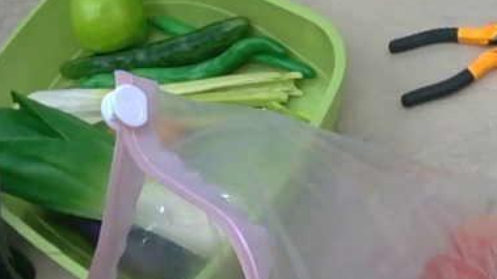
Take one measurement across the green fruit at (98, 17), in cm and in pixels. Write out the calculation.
Physical span: about 7.4 cm
Opposite edges: (71, 17), (146, 17)
Span in pixels = 146 - 71 = 75 px
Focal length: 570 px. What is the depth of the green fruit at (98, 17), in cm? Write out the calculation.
Distance = focal length * physical span / span in pixels = 570 * 7.4 / 75 = 56.2 cm
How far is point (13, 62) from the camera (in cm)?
58.8
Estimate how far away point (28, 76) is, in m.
0.604
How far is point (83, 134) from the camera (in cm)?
44.7
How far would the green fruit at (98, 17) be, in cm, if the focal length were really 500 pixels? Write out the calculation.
Distance = focal length * physical span / span in pixels = 500 * 7.4 / 75 = 49.3 cm
